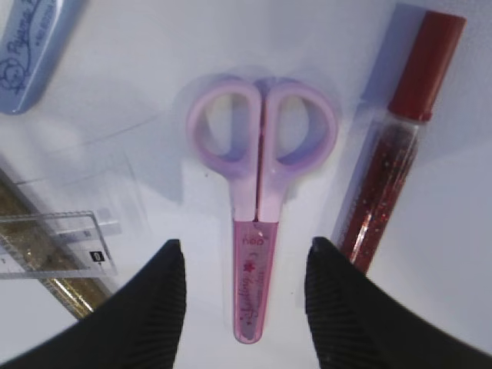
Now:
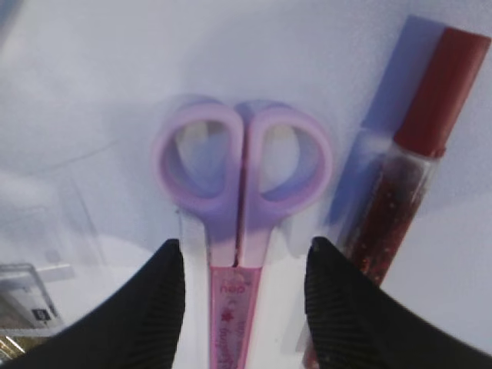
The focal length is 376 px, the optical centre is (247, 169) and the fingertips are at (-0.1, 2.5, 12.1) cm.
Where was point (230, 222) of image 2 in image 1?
[251, 182]
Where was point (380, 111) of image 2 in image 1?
[376, 85]
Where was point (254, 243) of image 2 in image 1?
[271, 200]
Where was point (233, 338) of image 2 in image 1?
[254, 287]
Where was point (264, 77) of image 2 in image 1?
[278, 56]
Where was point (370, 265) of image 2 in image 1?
[370, 219]
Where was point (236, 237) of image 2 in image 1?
[256, 196]
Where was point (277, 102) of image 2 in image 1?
[289, 78]
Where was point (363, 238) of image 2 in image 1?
[363, 195]
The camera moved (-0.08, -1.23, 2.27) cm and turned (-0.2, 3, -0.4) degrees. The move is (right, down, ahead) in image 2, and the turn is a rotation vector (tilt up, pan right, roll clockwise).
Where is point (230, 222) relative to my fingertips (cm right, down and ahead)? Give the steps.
Match in image 1: (251, 182)
Lens distortion: small
Without the rotation = (251, 182) rotated by (0.2, -3, 0.4) degrees = (231, 181)
Shift in y = 181 - 222 = -41 px
Pixels from centre = 181 - 169 = 12 px
Depth = (focal length · move down - pixels from centre · move ahead) / shift = (376 · (-1.23) - 12 · 2.27) / (-41) = (-462.48 - 27.24) / (-41) = -489.72 / (-41) = 11.9 cm
Right of the camera = (x - centre x) · depth / focal length = (230 - 247) · 11.9 / 376 = -0.5 cm
Down from the camera = (y - centre y) · depth / focal length = (222 - 169) · 11.9 / 376 = 1.7 cm
From the fingertips = (right, down, depth) - fingertips = (-0.5, 1.7, 11.9) - (-0.1, 2.5, 12.1) = (-0.4, -0.8, -0.2) cm
Between the fingers? yes
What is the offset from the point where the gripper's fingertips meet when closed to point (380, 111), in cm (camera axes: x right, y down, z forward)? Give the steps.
Match in image 1: (376, 85)
Lens distortion: small
Without the rotation = (376, 85) rotated by (0.2, -3, 0.4) degrees = (355, 86)
Shift in x = 355 - 380 = -25 px
Pixels from centre = 355 - 247 = 108 px
Depth = (focal length · move right - pixels from centre · move ahead) / shift = (376 · (-0.08) - 108 · 2.27) / (-25) = (-30.08 - 245.16) / (-25) = -275.24 / (-25) = 11.0 cm
Right of the camera = (x - centre x) · depth / focal length = (380 - 247) · 11.0 / 376 = 3.9 cm
Down from the camera = (y - centre y) · depth / focal length = (111 - 169) · 11.0 / 376 = -1.7 cm
From the fingertips = (right, down, depth) - fingertips = (3.9, -1.7, 11.0) - (-0.1, 2.5, 12.1) = (4.0, -4.2, -1.1) cm
Between the fingers? no
